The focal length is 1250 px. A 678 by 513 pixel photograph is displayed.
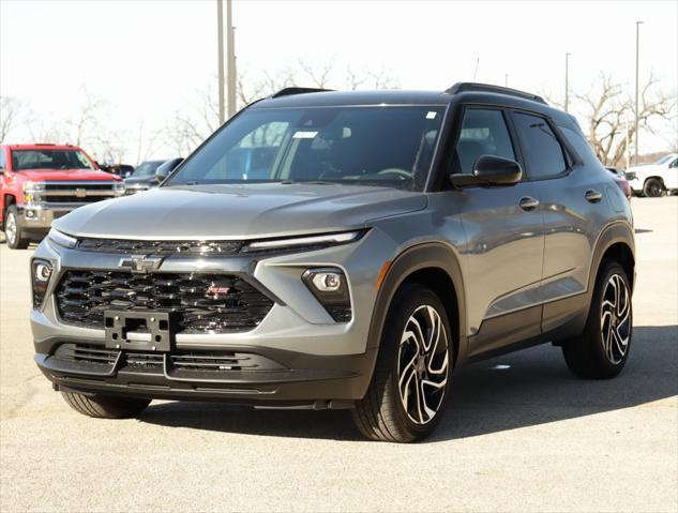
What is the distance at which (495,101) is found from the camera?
781cm

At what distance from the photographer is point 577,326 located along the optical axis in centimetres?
838

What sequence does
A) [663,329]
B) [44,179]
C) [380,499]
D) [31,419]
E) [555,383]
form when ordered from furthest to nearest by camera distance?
[44,179], [663,329], [555,383], [31,419], [380,499]

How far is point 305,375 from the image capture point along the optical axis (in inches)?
232

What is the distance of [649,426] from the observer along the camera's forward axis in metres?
6.98

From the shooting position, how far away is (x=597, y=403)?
25.5 feet

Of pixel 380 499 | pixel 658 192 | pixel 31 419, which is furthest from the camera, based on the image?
pixel 658 192

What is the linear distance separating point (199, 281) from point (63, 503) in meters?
1.22

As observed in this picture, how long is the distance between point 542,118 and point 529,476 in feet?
11.0

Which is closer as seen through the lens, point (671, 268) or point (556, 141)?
point (556, 141)

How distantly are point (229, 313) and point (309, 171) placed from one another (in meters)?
1.50

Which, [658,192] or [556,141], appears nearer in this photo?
[556,141]

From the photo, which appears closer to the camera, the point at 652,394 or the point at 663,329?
the point at 652,394

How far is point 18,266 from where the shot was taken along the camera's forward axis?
19297mm

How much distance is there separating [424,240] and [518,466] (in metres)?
1.23

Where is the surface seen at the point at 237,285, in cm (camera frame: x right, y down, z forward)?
(-47, 13, 582)

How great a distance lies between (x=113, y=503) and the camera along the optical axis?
5.24m

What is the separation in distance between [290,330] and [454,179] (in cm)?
154

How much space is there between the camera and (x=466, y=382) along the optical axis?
8.48m

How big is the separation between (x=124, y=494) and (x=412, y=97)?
3150mm

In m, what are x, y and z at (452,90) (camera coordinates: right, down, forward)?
(0.68, -0.99, 7.51)

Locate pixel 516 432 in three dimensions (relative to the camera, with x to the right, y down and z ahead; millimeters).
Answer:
(962, 951, 6793)

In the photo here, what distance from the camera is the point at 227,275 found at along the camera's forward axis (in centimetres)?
582
